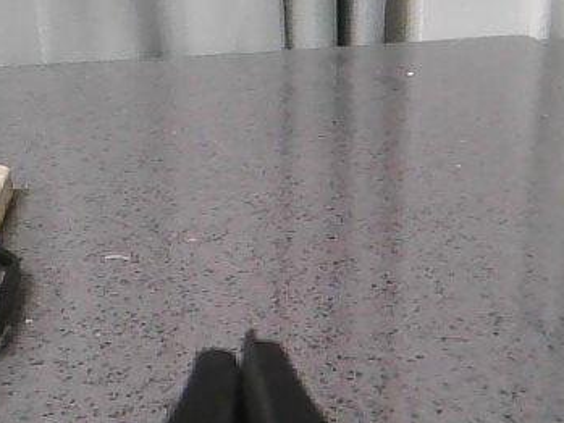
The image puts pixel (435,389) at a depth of 27.5 cm.
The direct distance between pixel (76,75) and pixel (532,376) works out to 52.1 cm.
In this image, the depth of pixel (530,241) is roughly 37.8 cm.
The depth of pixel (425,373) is 28.3 cm.
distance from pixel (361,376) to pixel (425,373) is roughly 2.3 cm
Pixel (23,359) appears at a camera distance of 29.3 cm.
